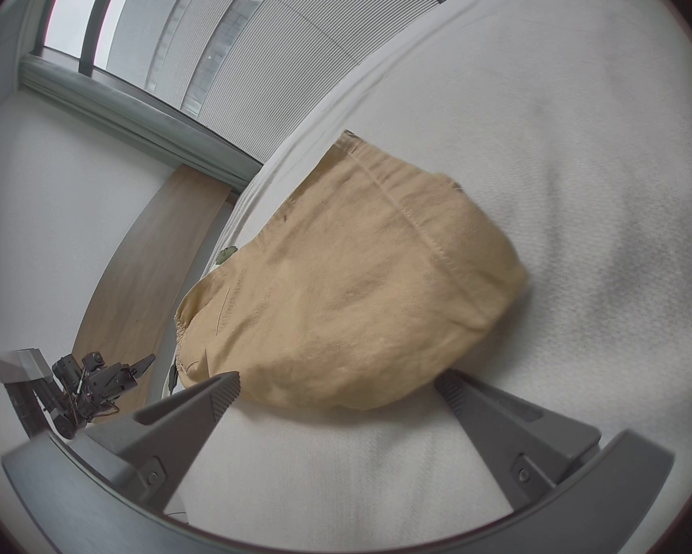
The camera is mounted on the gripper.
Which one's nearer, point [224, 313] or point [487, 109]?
Point [487, 109]
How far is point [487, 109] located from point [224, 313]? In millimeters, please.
326 mm
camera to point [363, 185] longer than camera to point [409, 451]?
Yep
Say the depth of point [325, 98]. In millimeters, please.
662 mm
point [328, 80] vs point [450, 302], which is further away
Point [328, 80]
